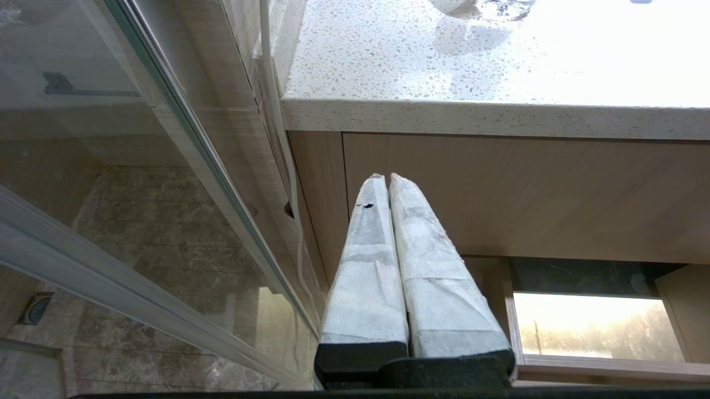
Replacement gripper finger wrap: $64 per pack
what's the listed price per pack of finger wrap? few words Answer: $64 per pack
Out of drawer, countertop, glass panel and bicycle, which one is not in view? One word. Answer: Bicycle
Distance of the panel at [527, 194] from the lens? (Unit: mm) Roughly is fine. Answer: 456
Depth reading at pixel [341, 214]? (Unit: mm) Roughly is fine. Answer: 529
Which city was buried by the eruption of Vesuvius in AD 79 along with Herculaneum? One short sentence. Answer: Pompeii was buried along with Herculaneum.
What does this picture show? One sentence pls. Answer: A gripper with two white-wrapped fingers points toward a wood-look cabinet with a speckled pale countertop and an open drawer, next to a glass panel with a tiled area behind it.
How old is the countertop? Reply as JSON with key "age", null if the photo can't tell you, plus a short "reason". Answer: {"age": null, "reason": "a photo can't show the countertop's age"}
